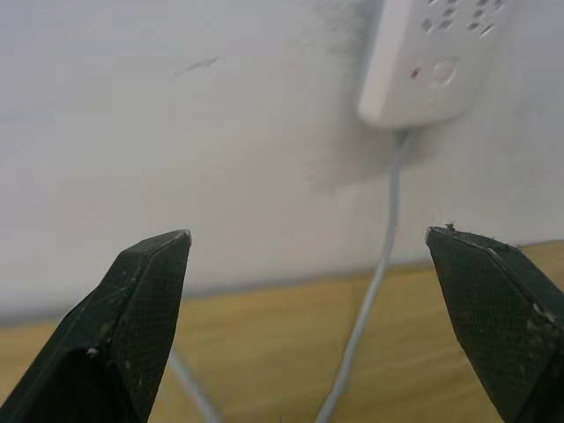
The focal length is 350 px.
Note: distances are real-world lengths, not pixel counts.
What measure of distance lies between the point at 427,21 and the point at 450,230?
132mm

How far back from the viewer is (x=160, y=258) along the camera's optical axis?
0.079 meters

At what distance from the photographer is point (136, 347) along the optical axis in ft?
0.216

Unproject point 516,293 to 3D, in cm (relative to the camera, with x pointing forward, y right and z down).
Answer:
(6.6, 4.5, 1.6)

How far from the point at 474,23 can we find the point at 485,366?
183 millimetres

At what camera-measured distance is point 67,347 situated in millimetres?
57

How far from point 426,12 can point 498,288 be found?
15.5cm

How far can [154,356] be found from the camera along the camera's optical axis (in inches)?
2.93

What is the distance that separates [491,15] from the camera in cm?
18.6

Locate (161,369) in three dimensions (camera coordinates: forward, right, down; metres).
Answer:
(0.080, -0.027, 0.037)

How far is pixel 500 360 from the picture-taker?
7.0cm

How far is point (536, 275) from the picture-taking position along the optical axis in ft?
0.225

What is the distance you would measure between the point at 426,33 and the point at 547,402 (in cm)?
17.4

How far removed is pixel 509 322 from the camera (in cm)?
6.7

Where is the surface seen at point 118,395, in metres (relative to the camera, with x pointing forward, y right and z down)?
(0.062, -0.029, 0.033)

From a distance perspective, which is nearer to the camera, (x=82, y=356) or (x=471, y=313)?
(x=82, y=356)

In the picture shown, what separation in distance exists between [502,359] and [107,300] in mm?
79

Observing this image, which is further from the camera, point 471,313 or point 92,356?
point 471,313

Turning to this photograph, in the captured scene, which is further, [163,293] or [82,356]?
[163,293]

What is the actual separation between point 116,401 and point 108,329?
0.015 meters

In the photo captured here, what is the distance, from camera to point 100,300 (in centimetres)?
6.4
